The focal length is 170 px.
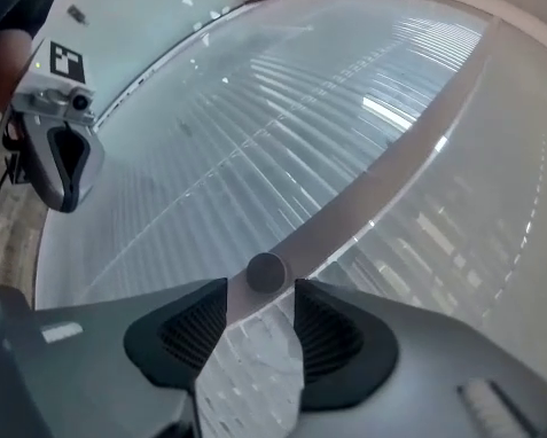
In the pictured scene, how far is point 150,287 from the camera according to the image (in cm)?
19.6

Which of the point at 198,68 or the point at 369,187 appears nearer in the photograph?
the point at 369,187

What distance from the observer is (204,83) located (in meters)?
0.34

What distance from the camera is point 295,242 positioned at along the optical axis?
0.13 meters

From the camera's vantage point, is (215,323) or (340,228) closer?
(215,323)

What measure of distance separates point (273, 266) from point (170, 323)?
7.8 centimetres

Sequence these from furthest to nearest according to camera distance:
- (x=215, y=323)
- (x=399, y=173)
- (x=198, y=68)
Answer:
(x=198, y=68)
(x=399, y=173)
(x=215, y=323)

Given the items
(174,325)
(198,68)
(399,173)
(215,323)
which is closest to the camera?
(174,325)

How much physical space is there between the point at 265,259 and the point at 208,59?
641 millimetres

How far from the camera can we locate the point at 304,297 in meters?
0.08

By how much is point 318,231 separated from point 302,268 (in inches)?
1.16

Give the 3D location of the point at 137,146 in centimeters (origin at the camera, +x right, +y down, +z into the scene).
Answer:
(-34.8, -17.7, 34.4)

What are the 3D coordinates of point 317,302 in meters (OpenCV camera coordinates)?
(0.019, 0.036, 0.073)

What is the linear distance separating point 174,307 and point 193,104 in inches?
16.32

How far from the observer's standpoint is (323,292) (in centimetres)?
7.7

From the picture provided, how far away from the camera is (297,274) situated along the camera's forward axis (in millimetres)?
123

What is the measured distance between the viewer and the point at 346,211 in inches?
4.93

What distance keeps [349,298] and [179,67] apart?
2.667 ft

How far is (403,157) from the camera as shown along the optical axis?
123 millimetres

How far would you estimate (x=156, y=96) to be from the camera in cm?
41.6

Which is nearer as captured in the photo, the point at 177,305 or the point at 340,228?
the point at 177,305

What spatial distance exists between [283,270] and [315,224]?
0.04 m

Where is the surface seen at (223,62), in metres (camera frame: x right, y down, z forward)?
(-0.135, -0.431, 0.356)
